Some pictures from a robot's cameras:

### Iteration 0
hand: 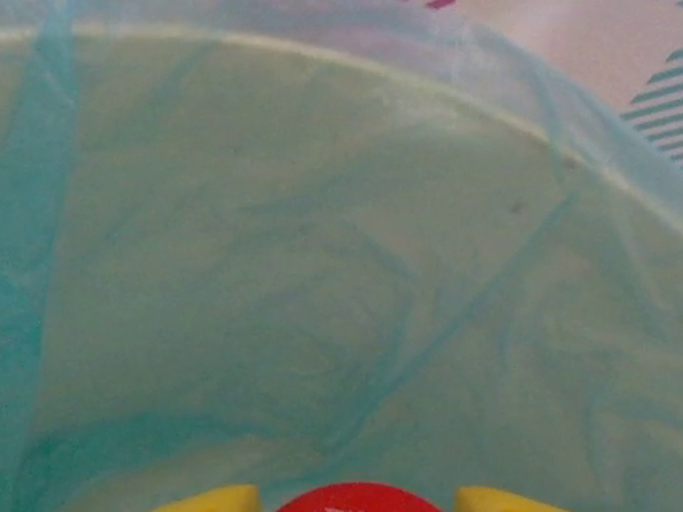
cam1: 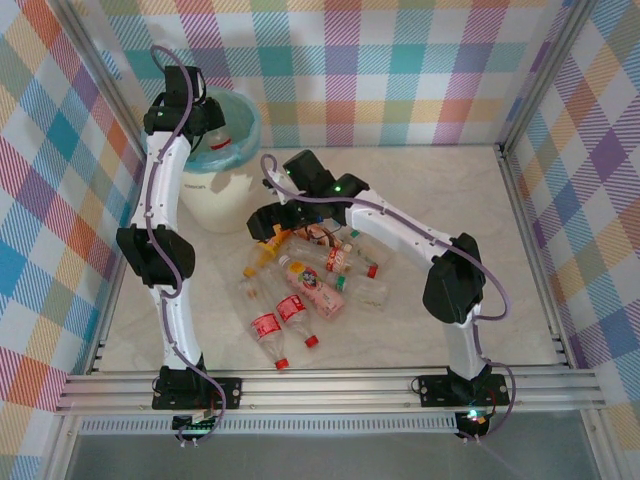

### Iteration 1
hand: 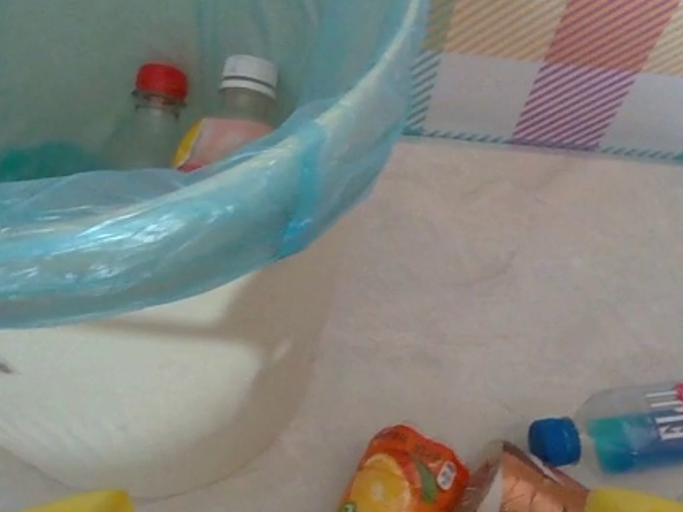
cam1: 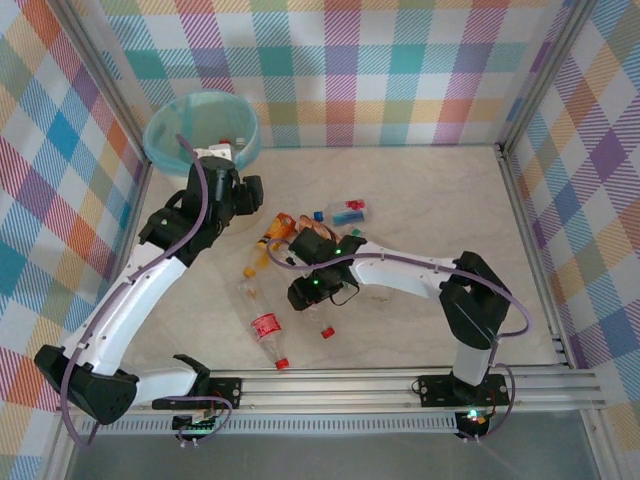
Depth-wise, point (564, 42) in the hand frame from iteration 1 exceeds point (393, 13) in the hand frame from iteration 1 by 12.9 in.
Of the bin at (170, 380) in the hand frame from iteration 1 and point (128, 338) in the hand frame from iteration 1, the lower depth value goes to point (128, 338) in the hand frame from iteration 1.
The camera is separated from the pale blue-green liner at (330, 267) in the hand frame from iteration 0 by 6.7 in.
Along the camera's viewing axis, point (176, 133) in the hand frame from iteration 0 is 5.1 in out.
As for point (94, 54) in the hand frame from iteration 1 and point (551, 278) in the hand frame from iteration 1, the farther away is point (551, 278) in the hand frame from iteration 1.
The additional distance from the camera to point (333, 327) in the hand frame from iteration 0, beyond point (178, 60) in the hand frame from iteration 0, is 3.1 in.
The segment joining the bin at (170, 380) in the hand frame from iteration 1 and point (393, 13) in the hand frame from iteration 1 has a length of 5.7 in.
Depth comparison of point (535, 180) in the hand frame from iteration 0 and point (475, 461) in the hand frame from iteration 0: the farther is point (475, 461) in the hand frame from iteration 0.
